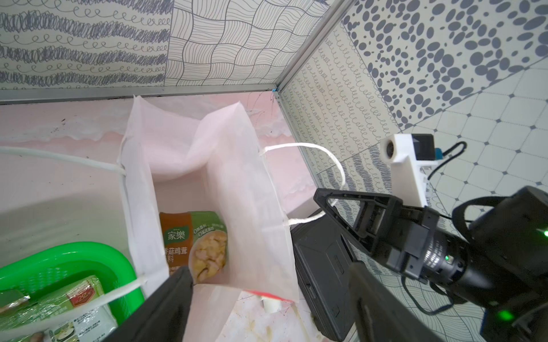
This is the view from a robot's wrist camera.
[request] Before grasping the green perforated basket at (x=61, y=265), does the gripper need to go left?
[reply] Yep
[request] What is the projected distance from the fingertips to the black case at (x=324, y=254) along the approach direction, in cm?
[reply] 25.8 cm
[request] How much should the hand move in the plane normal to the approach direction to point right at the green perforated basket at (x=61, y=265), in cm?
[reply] Left 25.8 cm and down 12.1 cm
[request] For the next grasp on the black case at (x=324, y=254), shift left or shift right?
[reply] Right
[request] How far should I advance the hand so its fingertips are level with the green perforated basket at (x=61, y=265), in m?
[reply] 0.097 m
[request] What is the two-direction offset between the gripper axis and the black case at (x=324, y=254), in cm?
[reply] Right 12.9 cm and down 29.5 cm
